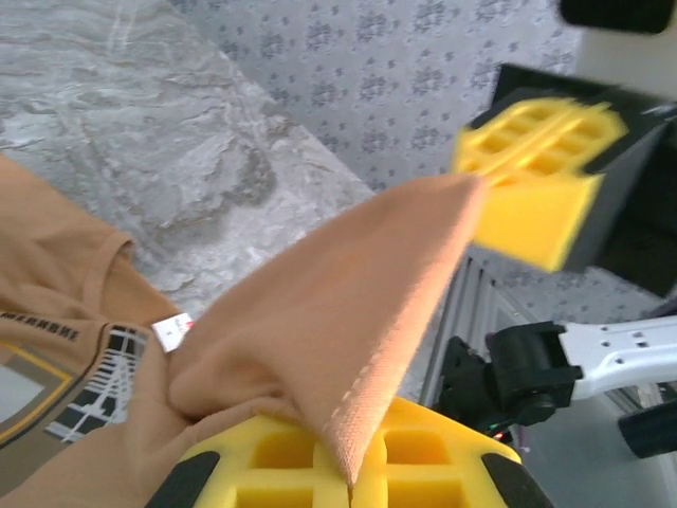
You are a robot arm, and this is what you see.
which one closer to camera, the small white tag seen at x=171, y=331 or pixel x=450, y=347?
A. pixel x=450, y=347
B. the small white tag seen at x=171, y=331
B
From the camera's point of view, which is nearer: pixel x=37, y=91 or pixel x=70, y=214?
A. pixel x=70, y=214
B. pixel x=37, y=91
A
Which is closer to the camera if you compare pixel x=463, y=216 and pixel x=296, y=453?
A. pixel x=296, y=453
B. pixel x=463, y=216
A
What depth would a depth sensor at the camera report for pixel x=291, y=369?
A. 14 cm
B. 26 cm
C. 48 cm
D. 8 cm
D
